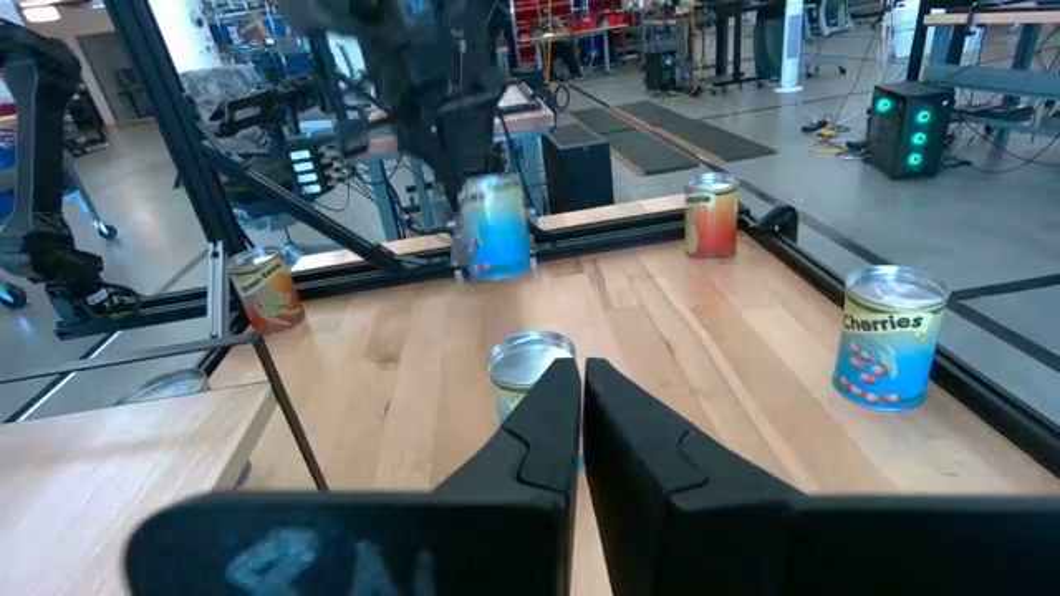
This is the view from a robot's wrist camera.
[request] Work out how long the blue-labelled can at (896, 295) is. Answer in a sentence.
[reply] Along its longest axis, the blue-labelled can at (896, 295) measures 11.6 cm.
